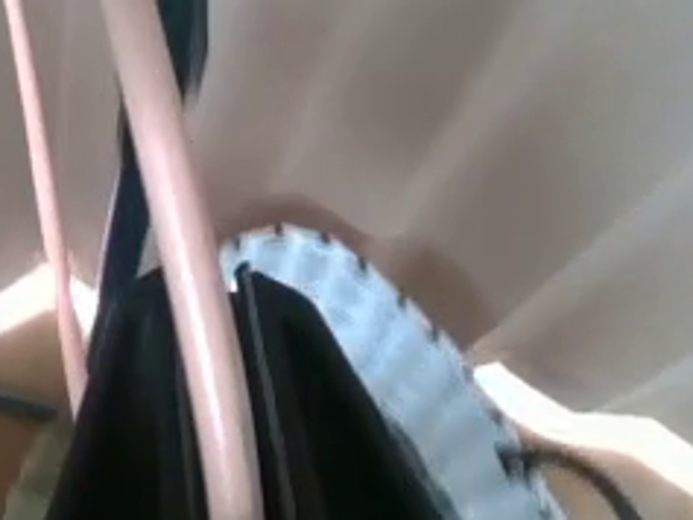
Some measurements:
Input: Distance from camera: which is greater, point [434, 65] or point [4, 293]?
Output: point [4, 293]
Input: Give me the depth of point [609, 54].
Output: 724 millimeters
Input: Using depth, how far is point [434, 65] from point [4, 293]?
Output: 563 millimeters
